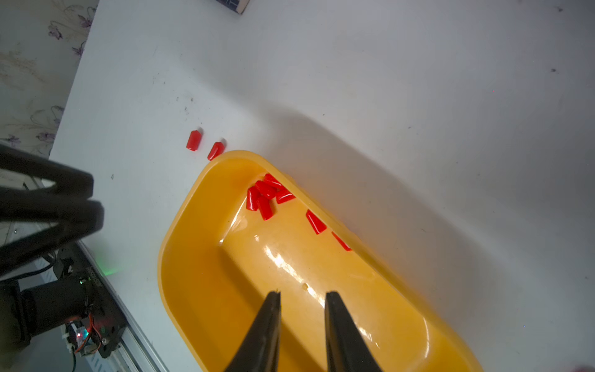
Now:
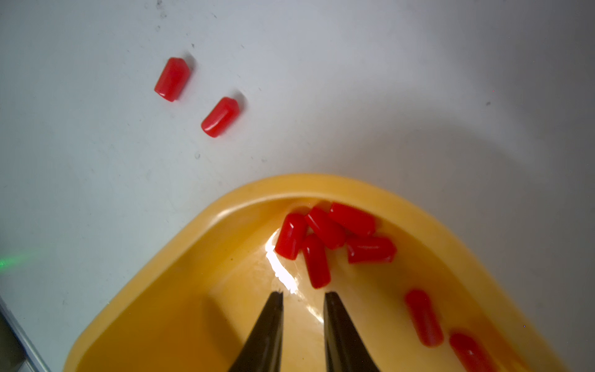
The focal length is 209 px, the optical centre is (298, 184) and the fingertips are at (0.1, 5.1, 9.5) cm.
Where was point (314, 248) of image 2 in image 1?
[263, 201]
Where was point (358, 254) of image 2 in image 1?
[281, 199]
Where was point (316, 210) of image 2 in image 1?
[259, 182]
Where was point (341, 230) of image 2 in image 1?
[273, 189]
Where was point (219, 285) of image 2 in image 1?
[224, 238]
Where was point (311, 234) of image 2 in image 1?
[260, 195]
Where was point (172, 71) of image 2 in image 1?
[193, 137]
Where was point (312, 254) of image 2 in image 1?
[262, 204]
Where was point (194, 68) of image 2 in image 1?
[203, 133]
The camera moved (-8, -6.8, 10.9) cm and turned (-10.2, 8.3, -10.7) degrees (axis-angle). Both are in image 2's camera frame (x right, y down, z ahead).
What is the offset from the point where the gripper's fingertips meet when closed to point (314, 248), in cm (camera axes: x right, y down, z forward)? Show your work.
In image 1: (263, 201)
Lens distortion: small
With the camera's turn undone = (263, 201) rotated by (10.2, -8.3, 10.7) degrees = (232, 154)
Shift in y = 154 - 248 = -94 px
Pixels from centre = 154 - 184 = -30 px
Depth = (focal length × move down - pixels from centre × move ahead) / shift = (209 × (-6.8) - (-30) × 10.9) / (-94) = (-1421.2 - (-327)) / (-94) = -1094.2 / (-94) = 11.6 cm
Right of the camera ≈ 0.9 cm
Down from the camera ≈ 3.3 cm
Offset = (right, down, depth) - fingertips = (0.9, 3.3, 11.6) - (0.1, 5.1, 9.5) = (0.8, -1.8, 2.1) cm
If I closed now, would that point be between the fingertips? no
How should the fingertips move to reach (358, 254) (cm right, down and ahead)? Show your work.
In image 1: (281, 199)
Lens distortion: small
With the camera's turn undone = (281, 199) rotated by (10.2, -8.3, 10.7) degrees = (251, 155)
Shift in x = 251 - 358 = -107 px
Pixels from centre = 251 - 298 = -47 px
Depth = (focal length × move right - pixels from centre × move ahead) / shift = (209 × (-8) - (-47) × 10.9) / (-107) = (-1672 - (-512.3)) / (-107) = -1159.7 / (-107) = 10.8 cm
Right of the camera ≈ 3.1 cm
Down from the camera ≈ 3.4 cm
Offset = (right, down, depth) - fingertips = (3.1, 3.4, 10.8) - (0.1, 5.1, 9.5) = (3.0, -1.7, 1.3) cm
If I closed now, would that point be between the fingertips? no
